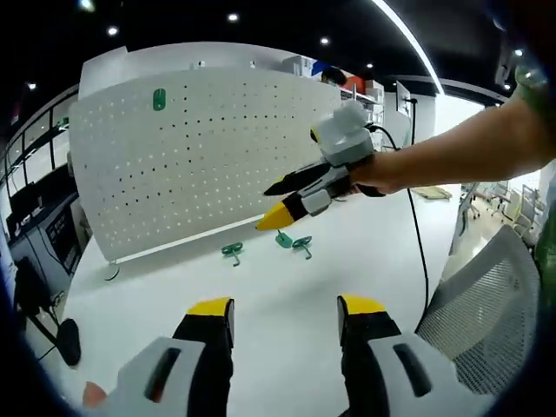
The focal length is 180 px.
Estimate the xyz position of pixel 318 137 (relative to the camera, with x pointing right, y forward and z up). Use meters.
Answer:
(0.045, 0.215, 0.095)

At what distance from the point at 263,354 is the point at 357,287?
179mm

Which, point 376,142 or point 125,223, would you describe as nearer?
point 125,223

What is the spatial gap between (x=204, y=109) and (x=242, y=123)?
0.09 m

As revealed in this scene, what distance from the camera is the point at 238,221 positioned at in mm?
447

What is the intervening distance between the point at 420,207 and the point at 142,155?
822 mm

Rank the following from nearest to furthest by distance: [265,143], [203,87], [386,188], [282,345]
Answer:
[282,345] < [386,188] < [203,87] < [265,143]

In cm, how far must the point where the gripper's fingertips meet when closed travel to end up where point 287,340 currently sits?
12.9

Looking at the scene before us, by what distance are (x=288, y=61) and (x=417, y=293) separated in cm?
333.9

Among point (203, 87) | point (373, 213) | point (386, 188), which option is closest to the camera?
point (386, 188)

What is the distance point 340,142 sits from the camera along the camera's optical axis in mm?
198

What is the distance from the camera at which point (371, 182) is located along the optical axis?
214mm

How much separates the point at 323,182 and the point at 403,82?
5.95 m

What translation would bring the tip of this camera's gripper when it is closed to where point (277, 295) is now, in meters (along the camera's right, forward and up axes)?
(-0.005, 0.136, -0.076)

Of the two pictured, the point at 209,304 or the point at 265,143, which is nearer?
the point at 209,304

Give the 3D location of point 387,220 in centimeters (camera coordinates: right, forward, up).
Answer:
(29.7, 46.0, -2.0)

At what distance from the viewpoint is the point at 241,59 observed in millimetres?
2118

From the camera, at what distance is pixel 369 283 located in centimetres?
27.0

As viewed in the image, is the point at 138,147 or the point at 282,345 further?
the point at 138,147

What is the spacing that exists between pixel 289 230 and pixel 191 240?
23.3 cm

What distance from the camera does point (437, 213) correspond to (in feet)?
1.61

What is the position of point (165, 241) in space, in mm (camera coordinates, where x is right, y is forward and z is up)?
(-265, 351, -65)

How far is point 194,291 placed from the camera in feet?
0.85

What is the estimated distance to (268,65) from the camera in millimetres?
2404

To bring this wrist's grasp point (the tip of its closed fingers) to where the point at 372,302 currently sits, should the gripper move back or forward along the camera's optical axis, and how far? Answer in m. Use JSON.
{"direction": "back", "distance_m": 0.036}

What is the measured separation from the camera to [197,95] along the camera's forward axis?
277 mm

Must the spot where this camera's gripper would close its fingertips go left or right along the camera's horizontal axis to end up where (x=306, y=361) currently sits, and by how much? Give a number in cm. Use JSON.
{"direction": "right", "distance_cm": 3.0}
